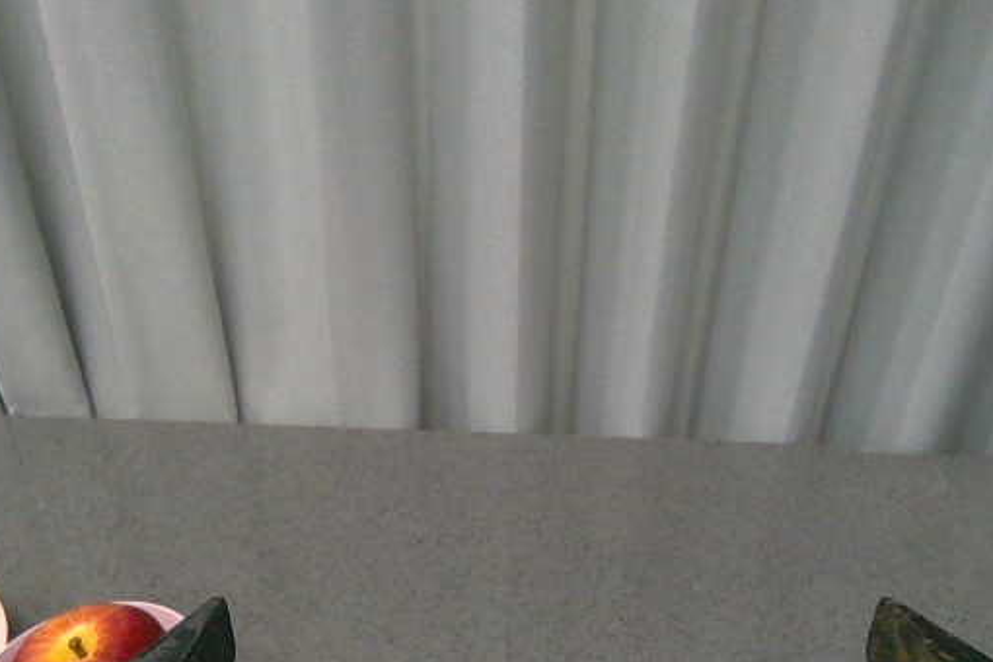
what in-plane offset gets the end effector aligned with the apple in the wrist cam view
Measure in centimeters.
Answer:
left by 20.5, down by 21.3
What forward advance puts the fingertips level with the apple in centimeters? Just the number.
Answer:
21.0
